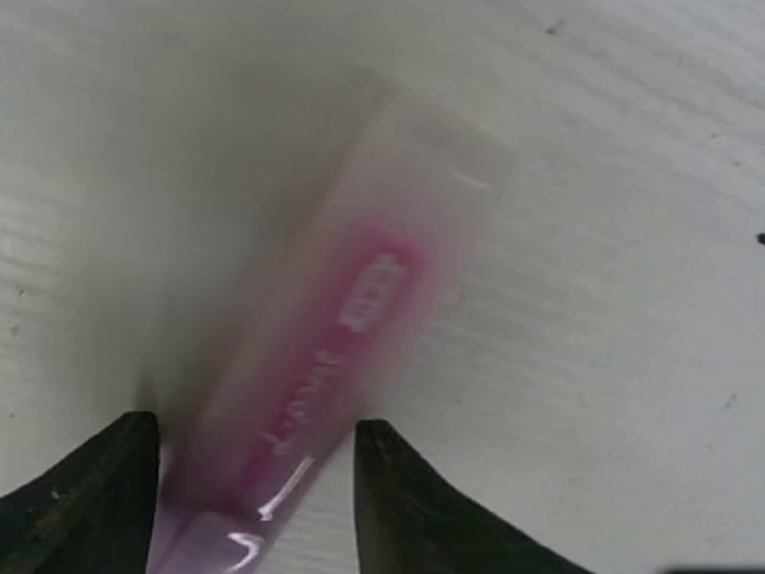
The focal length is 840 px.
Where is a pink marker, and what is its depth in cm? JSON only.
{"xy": [384, 243], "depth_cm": 12.4}
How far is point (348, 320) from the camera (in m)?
0.129
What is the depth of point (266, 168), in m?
0.127
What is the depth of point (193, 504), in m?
0.143
